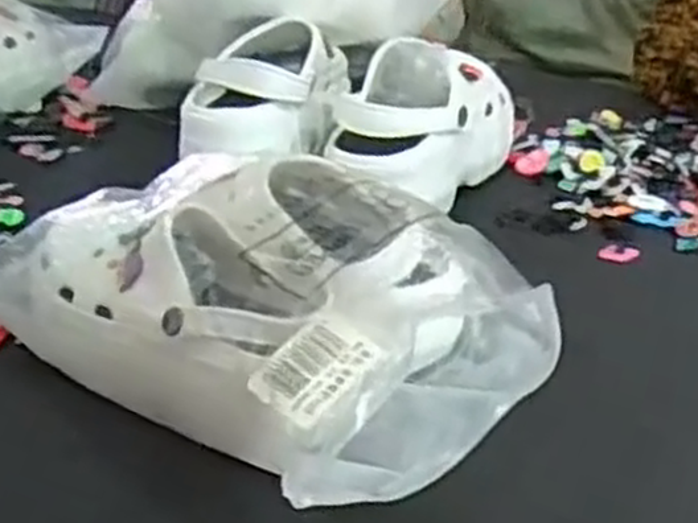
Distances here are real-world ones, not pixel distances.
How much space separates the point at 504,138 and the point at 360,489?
17.60 inches

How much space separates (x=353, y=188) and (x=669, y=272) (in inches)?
11.14

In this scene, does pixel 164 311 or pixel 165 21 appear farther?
pixel 165 21

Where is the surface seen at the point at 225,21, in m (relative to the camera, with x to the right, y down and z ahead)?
(-0.100, -0.190, 0.831)

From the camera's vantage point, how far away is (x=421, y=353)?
59.5 centimetres

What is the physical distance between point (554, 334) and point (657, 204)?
224 millimetres

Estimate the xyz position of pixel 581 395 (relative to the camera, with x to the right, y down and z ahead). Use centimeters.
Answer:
(15.3, 9.0, 65.1)

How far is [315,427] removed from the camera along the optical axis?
46.6cm

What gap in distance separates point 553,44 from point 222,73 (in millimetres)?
1591

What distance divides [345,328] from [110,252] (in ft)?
0.598

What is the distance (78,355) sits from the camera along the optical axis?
1.916 ft

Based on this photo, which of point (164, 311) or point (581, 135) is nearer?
point (164, 311)

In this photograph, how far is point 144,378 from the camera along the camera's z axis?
54.9cm

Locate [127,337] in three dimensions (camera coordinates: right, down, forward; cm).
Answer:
(-12.4, 4.4, 55.7)

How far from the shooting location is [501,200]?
2.727 ft

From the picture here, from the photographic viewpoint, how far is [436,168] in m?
0.765

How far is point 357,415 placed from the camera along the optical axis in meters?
0.472

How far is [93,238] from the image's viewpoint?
61.1cm

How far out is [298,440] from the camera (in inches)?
18.34

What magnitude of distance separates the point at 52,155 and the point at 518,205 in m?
0.408
